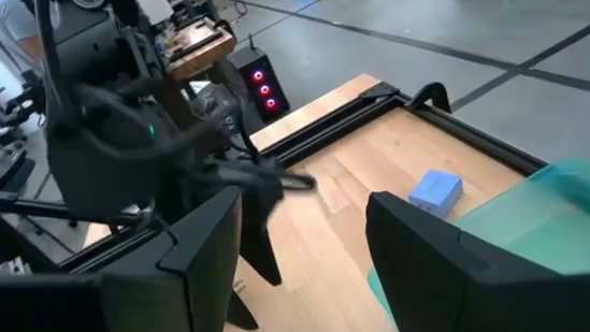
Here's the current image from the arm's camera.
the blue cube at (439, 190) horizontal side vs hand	right
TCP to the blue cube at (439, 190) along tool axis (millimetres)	295
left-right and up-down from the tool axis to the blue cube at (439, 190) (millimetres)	right by 198 and down by 158
